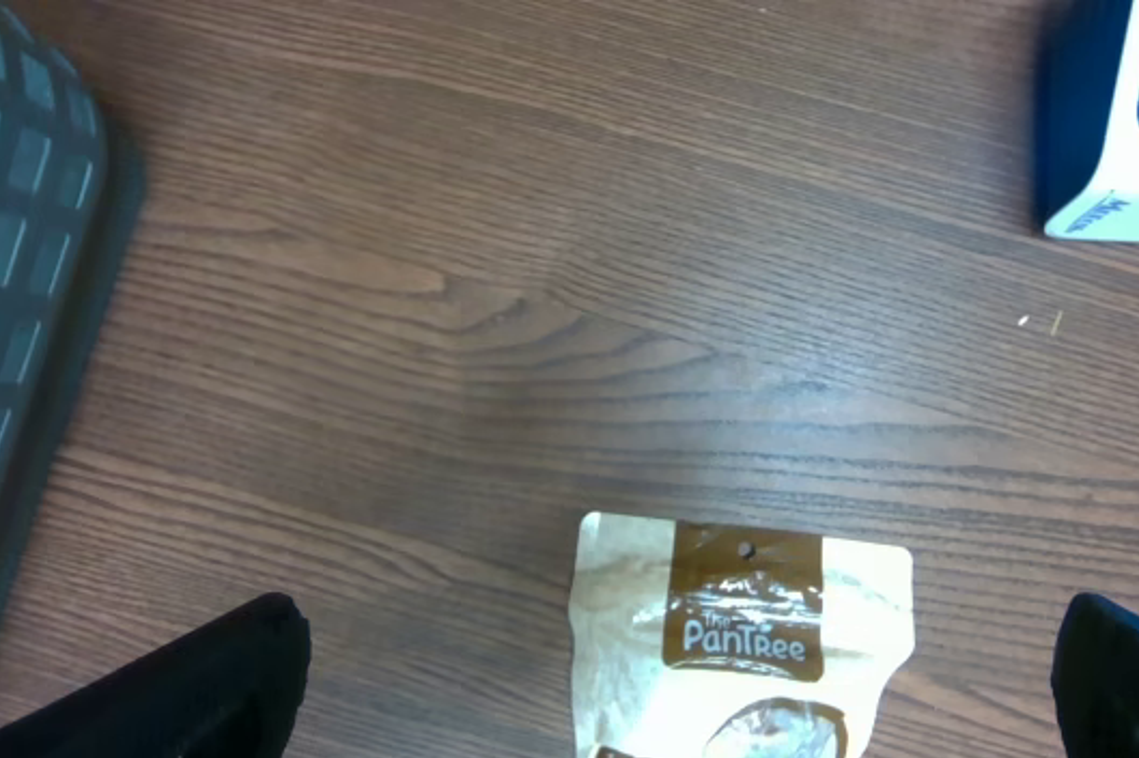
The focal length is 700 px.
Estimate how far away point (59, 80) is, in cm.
28.7
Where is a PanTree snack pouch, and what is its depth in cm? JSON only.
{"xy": [746, 632], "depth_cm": 31.0}
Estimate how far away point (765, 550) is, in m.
0.33
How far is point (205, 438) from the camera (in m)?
0.33
